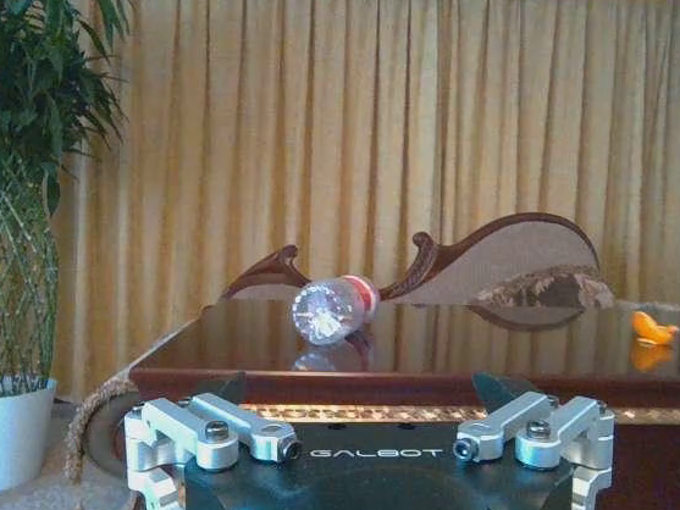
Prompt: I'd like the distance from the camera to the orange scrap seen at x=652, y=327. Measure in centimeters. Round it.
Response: It's roughly 55 centimeters from the lens.

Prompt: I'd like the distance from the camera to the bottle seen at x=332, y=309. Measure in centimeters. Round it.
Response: It's roughly 47 centimeters from the lens.

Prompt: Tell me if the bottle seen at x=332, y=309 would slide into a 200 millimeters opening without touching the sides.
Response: yes

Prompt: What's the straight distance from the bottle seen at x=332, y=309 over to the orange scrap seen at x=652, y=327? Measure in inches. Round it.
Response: About 15 inches apart.

